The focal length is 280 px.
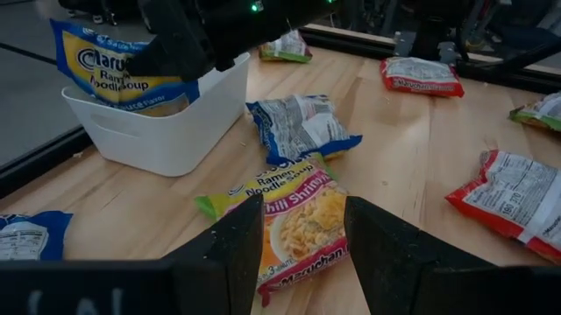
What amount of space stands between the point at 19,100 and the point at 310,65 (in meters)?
2.47

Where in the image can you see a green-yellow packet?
(294,222)

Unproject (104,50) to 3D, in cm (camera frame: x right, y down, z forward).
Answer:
(-16.6, -10.3, 26.1)

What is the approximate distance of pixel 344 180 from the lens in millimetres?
327

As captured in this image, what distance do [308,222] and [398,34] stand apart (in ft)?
2.10

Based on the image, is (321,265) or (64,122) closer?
(321,265)

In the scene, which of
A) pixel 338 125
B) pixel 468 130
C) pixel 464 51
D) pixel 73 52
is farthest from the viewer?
pixel 464 51

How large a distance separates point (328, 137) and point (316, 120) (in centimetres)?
2.9

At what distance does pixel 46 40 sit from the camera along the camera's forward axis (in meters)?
2.90

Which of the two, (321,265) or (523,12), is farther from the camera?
(523,12)

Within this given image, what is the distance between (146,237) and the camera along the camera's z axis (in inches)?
9.98

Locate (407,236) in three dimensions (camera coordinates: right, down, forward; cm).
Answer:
(3.1, 1.9, 7.1)

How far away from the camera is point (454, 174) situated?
0.35 meters

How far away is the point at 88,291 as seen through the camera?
3.4 cm

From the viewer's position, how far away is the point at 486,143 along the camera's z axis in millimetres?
403

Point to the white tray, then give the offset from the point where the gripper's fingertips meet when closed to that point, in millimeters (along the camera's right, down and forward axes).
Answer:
[159,123], offset (-126, -54, 155)

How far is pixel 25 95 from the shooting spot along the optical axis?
210.4 centimetres

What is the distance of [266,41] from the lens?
24.0 centimetres

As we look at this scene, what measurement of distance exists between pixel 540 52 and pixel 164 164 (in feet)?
2.19
